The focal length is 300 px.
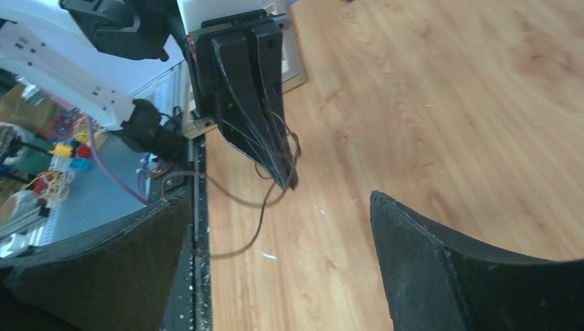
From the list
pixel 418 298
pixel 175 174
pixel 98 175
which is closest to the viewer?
pixel 418 298

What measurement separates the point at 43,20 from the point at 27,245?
0.758 meters

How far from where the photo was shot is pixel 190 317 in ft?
1.524

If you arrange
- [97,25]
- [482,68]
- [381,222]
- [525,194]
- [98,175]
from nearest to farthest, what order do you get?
[381,222]
[97,25]
[525,194]
[482,68]
[98,175]

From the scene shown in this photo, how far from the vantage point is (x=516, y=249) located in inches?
12.32

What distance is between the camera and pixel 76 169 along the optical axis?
83.7cm

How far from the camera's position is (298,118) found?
538 mm

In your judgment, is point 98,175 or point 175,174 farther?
point 98,175

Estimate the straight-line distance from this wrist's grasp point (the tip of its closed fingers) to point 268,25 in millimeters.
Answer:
126

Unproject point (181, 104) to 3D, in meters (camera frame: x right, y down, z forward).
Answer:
(-0.266, -0.147, 0.731)

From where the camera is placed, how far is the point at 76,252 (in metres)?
0.075

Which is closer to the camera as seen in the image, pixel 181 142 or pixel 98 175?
pixel 181 142

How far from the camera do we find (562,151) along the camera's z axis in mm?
330

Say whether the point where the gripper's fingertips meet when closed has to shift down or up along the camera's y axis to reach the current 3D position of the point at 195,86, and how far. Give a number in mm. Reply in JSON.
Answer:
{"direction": "up", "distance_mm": 77}

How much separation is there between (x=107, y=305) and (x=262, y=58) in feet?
0.562

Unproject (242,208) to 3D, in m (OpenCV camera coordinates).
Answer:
(-0.080, 0.077, 0.510)

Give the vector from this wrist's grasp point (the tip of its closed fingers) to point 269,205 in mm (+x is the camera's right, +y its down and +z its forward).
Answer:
(-26, 50, 338)

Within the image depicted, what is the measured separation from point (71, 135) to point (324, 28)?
80.0 cm

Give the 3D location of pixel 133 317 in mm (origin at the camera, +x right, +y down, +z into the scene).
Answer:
(-51, 51, 96)

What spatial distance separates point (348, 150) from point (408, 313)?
1.220 feet

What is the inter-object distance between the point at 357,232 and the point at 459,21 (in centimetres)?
37.1

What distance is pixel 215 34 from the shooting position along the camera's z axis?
19.3 cm

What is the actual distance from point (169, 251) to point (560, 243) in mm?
373

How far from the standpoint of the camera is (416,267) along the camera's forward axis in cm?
9.2

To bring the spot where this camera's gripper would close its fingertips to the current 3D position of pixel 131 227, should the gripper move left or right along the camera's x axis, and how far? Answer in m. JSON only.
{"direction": "left", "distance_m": 0.046}

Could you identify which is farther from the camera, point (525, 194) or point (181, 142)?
point (181, 142)

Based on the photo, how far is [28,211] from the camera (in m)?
0.824
